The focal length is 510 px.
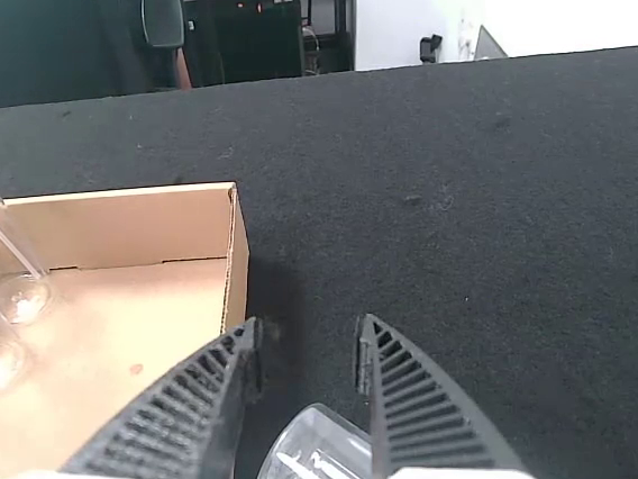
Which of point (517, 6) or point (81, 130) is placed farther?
point (517, 6)

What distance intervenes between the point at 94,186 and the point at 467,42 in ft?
4.07

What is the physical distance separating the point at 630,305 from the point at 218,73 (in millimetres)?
1446

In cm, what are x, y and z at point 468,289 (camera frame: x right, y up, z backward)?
(7.6, -2.6, -26.4)

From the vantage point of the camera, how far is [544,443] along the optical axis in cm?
20.7

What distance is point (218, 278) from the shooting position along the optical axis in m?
0.28

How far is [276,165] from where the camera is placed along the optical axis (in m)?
0.35

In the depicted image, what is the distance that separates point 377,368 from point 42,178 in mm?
338

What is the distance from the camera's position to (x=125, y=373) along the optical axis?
0.24m

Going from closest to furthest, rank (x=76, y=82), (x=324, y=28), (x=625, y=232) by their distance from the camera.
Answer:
(x=625, y=232)
(x=76, y=82)
(x=324, y=28)

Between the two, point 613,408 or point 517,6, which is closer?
point 613,408

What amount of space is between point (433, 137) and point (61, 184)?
0.864 feet

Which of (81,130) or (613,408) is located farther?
(81,130)

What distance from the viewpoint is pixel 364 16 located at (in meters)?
1.69

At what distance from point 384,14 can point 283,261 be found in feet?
5.09

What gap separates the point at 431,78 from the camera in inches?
16.42

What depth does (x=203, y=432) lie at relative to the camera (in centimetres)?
9.0

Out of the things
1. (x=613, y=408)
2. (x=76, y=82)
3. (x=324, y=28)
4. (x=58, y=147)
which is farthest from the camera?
(x=324, y=28)

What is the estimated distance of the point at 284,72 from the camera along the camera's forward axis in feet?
5.50

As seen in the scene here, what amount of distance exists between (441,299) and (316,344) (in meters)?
0.07

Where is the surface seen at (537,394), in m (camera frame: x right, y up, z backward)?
(0.093, -0.066, -0.222)

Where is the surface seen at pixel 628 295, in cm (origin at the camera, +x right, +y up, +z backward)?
(15.0, -2.7, -25.5)

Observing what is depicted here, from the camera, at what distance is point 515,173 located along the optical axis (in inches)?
12.83
